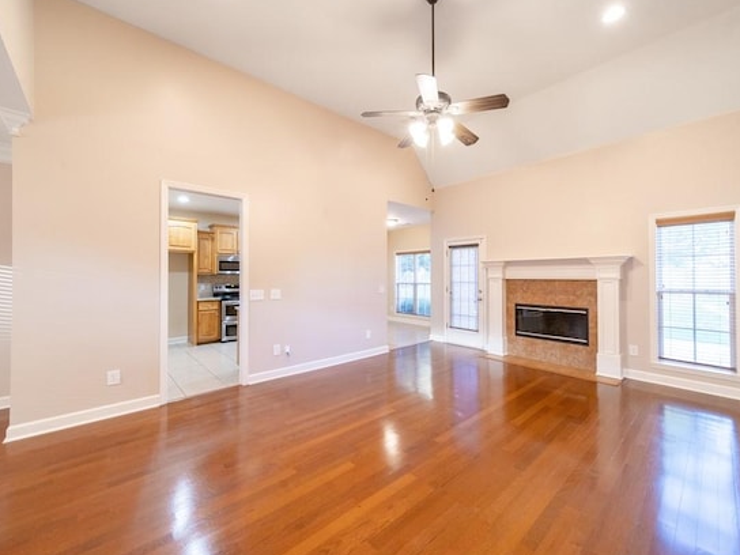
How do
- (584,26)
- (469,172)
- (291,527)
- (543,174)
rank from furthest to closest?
(469,172) → (543,174) → (584,26) → (291,527)

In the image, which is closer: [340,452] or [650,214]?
[340,452]

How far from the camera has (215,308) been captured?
6.71 m

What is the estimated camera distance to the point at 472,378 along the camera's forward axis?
13.7 feet

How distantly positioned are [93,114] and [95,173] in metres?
0.55

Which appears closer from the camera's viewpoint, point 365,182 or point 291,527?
point 291,527

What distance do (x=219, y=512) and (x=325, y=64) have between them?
14.0 feet

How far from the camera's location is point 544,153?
4.80m

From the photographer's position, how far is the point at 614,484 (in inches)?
79.3

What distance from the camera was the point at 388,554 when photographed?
1.57 metres

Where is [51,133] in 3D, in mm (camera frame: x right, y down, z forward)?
(-2782, -1257, 2906)

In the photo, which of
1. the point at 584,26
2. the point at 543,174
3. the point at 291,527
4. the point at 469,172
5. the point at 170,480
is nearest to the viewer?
the point at 291,527

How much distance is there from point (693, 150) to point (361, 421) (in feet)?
15.8

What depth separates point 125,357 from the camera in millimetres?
3273

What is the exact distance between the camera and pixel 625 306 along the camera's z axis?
4.12 metres

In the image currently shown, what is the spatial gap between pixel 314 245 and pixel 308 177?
966 mm

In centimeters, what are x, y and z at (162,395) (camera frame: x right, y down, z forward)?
(-217, 124, 346)

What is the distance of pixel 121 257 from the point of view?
10.6 ft

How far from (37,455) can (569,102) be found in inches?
255

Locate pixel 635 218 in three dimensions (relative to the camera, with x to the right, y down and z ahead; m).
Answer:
(3.46, -0.77, 4.00)

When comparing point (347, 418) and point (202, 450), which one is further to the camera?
point (347, 418)

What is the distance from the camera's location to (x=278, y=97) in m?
4.27

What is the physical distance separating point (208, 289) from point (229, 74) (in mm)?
4488
